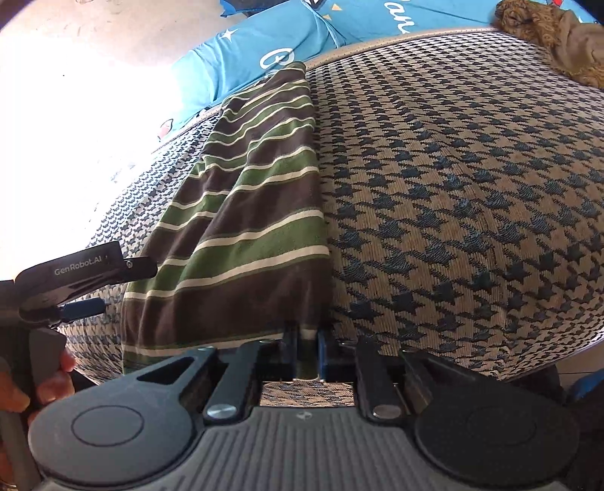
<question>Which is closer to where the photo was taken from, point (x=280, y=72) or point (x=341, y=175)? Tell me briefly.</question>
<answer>Point (x=341, y=175) is closest.</answer>
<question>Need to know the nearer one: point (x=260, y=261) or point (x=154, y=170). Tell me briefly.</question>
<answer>point (x=260, y=261)</answer>
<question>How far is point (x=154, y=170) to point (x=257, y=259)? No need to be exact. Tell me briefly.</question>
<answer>Looks like 43 cm.</answer>
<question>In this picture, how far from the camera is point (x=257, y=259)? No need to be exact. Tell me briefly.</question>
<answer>The camera is 18 cm from point (x=257, y=259).</answer>
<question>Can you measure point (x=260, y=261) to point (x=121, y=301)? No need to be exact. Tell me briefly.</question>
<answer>Roughly 18 cm in a straight line.</answer>
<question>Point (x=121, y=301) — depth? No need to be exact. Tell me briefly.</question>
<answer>24 cm or so.</answer>
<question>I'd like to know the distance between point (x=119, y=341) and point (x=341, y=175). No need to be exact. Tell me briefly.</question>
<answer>About 26 cm apart.</answer>
